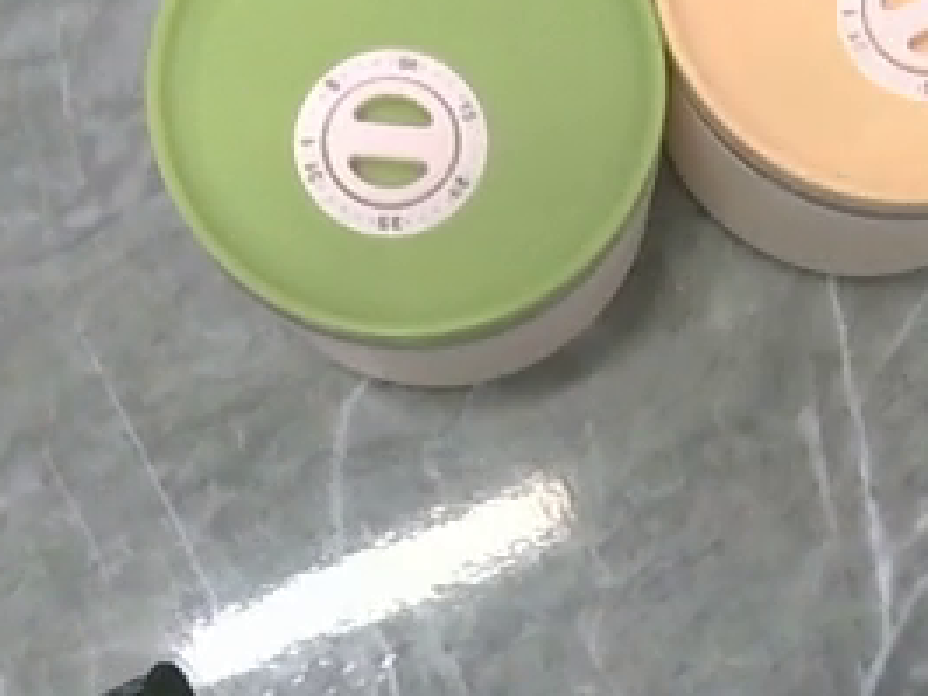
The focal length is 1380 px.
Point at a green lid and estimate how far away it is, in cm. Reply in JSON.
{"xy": [404, 43], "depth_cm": 30.8}
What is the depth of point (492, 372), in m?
0.335
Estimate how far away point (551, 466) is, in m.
0.370
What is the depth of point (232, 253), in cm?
29.8
